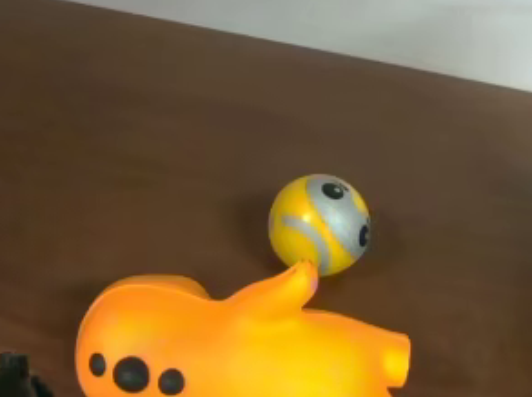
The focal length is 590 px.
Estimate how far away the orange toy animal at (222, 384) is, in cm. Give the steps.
Actual span ≈ 12.3 cm
Edges: (88, 395), (406, 370)
Span in pixels = √((406 - 88)² + (395 - 370)²) = 319 px
Distance = focal length · actual span / span in pixels = 590 · 12.3 / 319 = 22.7 cm
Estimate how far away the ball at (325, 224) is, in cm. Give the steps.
Actual span ≈ 5.4 cm
Edges: (269, 224), (369, 224)
Span in pixels = 369 - 269 = 100 px
Distance = focal length · actual span / span in pixels = 590 · 5.4 / 100 = 31.9 cm
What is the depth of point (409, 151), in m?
0.471
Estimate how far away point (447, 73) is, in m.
0.608
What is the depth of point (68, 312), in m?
0.298
